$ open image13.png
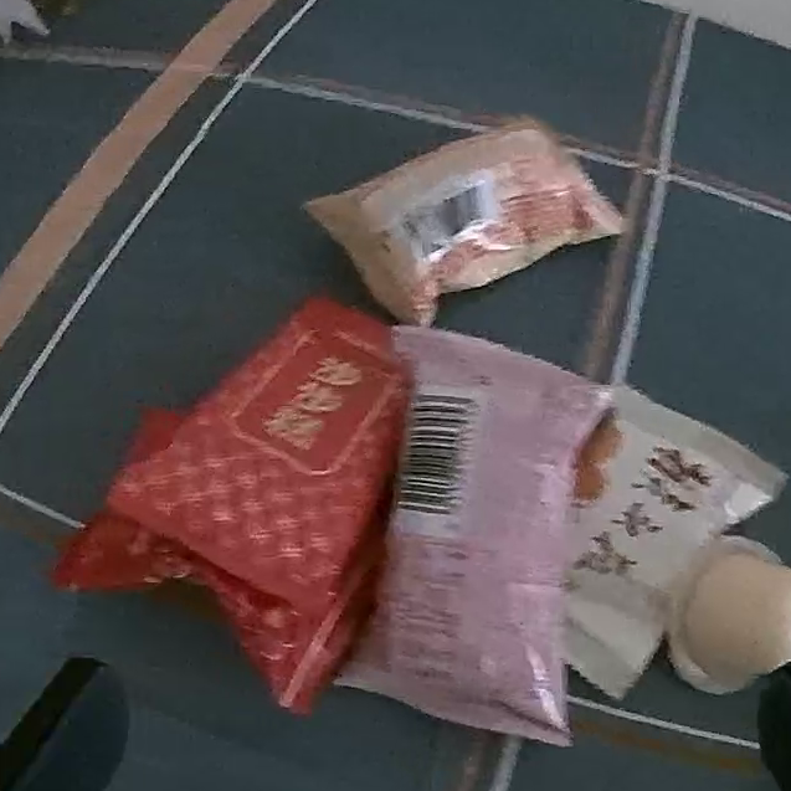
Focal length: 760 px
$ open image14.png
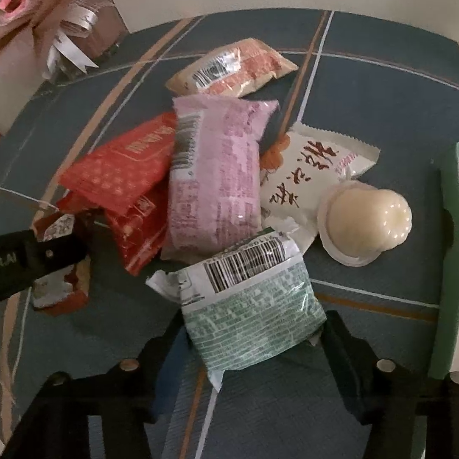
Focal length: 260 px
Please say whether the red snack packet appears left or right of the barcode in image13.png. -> left
